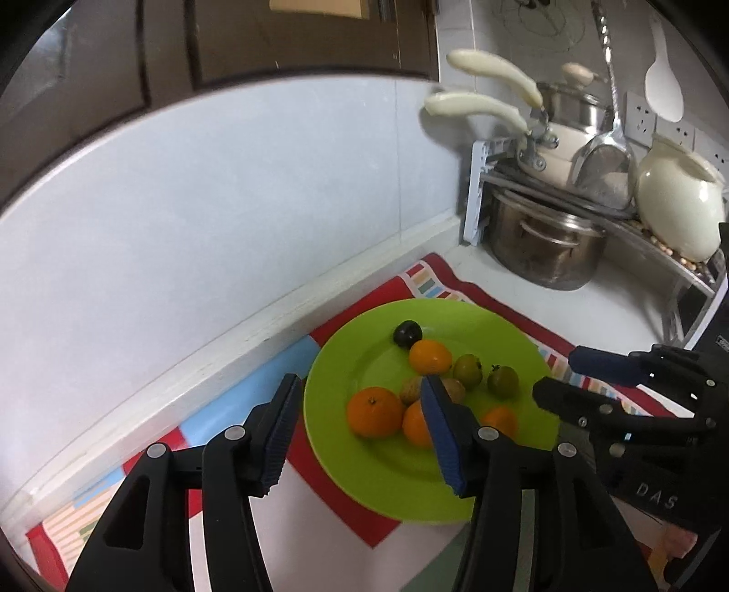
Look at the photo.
(1) Which is nearest the camera out of the dark plum at 407,334 and the spot at pixel 478,466?
Solution: The spot at pixel 478,466
(2) What's the depth to the spot at pixel 268,277? (in centimeters) Roughly is fine.
Solution: 23cm
(3) What is the distance between the camera and the spot at pixel 198,418? (in centimeters) Roughly is fine.
Solution: 21cm
(4) Could you figure out which of the spot at pixel 238,472 and the spot at pixel 332,231 is farther away?
Solution: The spot at pixel 332,231
(5) Is the spot at pixel 592,264 less than 70cm away from where the picture was taken?
Solution: Yes
